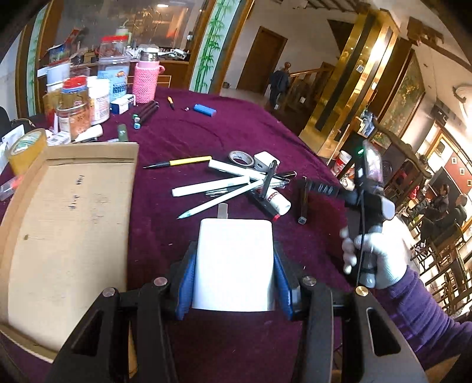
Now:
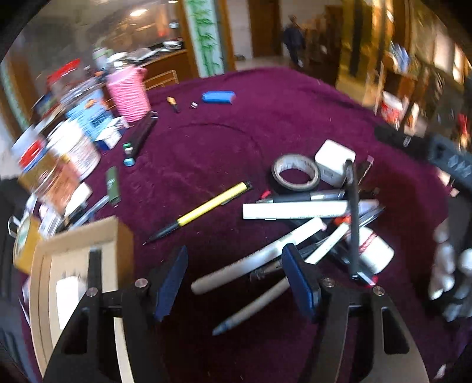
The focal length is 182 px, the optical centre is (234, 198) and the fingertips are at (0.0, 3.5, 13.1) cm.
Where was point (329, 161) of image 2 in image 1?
[262, 158]
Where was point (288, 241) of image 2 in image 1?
[229, 180]
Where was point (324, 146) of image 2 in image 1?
[262, 153]
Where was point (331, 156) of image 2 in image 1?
[263, 157]
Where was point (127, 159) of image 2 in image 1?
[136, 123]
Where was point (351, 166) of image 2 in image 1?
[274, 162]
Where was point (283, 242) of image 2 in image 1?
[226, 182]
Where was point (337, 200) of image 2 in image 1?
[260, 173]
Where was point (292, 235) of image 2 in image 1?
[232, 178]
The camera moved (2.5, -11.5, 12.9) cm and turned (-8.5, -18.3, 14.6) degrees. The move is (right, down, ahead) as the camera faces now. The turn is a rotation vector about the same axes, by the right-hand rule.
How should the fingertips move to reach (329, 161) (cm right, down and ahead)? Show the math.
In image 1: (262, 158)
Lens distortion: too large to triangulate
Estimated depth ~ 19.1 cm
Right of the camera ~ 11.2 cm
Down from the camera ~ -4.3 cm
Offset = (right, down, depth) - fingertips = (11.2, -4.3, 19.1) - (0.0, 3.5, 13.1) = (11.2, -7.8, 6.0) cm
Between the fingers? no
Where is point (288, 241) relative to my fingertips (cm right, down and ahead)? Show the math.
In image 1: (229, 180)
Lens distortion: small
Without the rotation = (229, 180) rotated by (8.5, 18.3, -14.6) degrees = (280, 145)
Shift in y = 145 - 241 = -96 px
Pixels from centre = 145 - 198 = -53 px
Depth = (focal length * move down - pixels from centre * move ahead) / shift = (182 * (-11.5) - (-53) * 12.9) / (-96) = (-2093 - (-683.7)) / (-96) = -1409.3 / (-96) = 14.7 cm
Right of the camera ~ 4.6 cm
Down from the camera ~ 3.7 cm
Offset = (right, down, depth) - fingertips = (4.6, 3.7, 14.7) - (0.0, 3.5, 13.1) = (4.6, 0.2, 1.6) cm
Between the fingers? maybe
